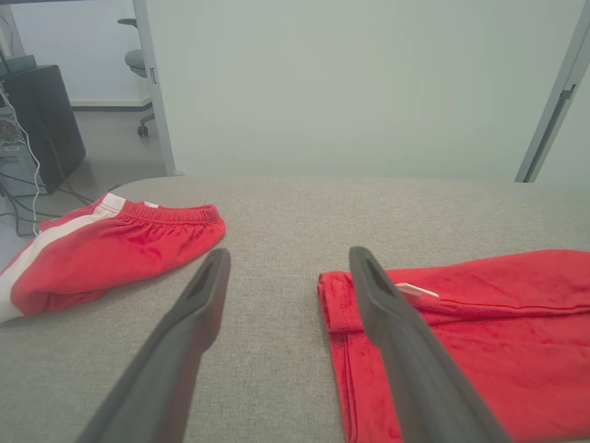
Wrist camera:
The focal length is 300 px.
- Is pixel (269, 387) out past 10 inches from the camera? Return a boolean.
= False
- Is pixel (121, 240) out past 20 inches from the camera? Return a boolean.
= False
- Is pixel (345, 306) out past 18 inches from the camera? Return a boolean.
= False
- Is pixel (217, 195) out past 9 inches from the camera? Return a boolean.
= True
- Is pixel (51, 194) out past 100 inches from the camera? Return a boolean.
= False
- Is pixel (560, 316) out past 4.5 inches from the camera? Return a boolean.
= True
